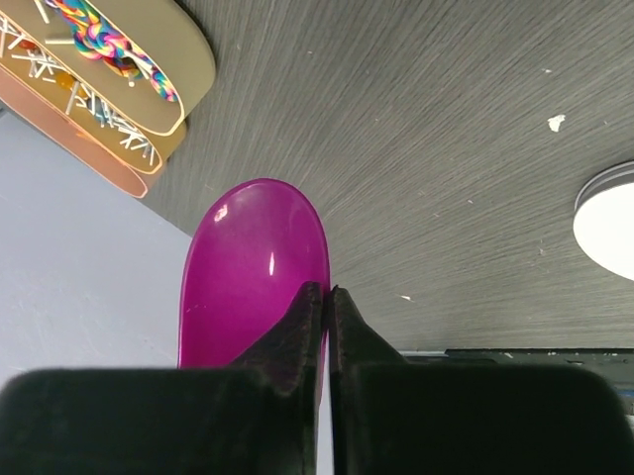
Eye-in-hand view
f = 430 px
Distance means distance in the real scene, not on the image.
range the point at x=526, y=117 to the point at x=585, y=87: 2.9 cm
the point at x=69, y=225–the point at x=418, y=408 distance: 80.5 cm
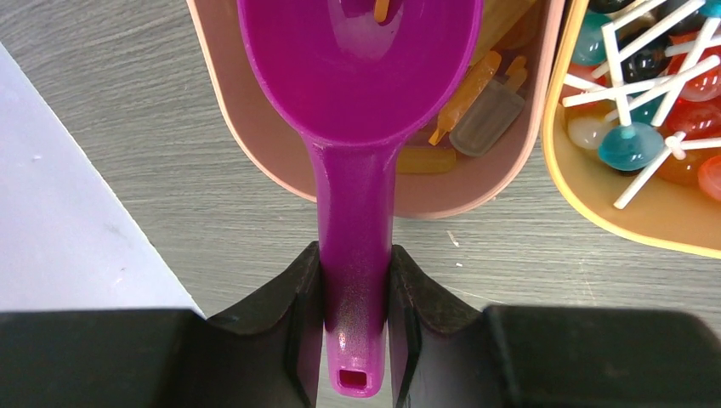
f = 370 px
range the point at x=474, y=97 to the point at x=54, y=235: 35.8 cm
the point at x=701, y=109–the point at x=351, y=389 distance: 14.1 cm
